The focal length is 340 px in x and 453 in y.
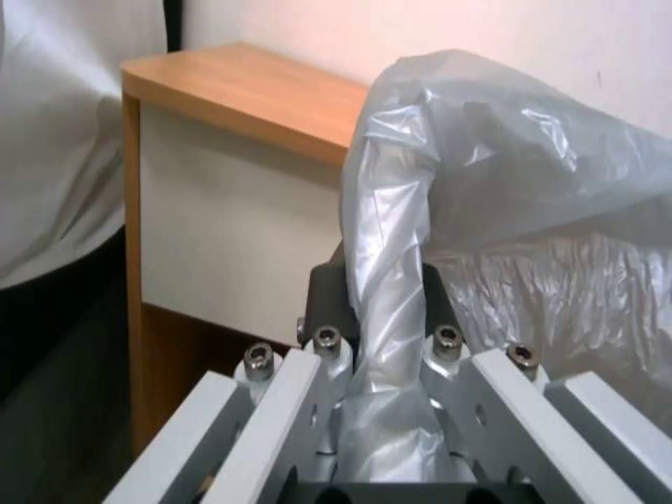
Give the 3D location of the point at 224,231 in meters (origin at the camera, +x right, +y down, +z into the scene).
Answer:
(-0.097, -0.013, 0.296)

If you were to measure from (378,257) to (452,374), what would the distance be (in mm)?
35

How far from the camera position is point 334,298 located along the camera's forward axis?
11.5 centimetres

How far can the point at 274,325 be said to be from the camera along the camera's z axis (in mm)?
328

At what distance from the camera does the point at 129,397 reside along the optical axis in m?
0.542

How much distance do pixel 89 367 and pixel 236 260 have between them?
0.313 meters

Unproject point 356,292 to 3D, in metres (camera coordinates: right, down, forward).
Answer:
(0.006, 0.010, 0.110)

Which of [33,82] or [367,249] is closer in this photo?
[367,249]

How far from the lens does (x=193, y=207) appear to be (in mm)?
289

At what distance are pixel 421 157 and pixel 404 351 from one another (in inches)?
2.15

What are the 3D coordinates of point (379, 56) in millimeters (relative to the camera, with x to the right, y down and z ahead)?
(67, -233, 545)

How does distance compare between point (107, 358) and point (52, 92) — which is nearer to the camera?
point (52, 92)

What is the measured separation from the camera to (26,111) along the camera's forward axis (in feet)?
0.818

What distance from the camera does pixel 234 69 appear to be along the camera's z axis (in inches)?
13.97

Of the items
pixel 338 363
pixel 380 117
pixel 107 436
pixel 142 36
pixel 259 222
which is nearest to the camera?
pixel 338 363

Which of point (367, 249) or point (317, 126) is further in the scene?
point (317, 126)

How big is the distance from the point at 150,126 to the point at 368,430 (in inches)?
10.08

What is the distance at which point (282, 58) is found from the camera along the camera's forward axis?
1.724 ft

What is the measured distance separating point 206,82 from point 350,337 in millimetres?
240

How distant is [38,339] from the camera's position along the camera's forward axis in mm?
339

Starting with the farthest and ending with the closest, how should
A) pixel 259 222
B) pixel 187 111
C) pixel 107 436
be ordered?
pixel 107 436 → pixel 259 222 → pixel 187 111

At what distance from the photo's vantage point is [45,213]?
0.282 meters
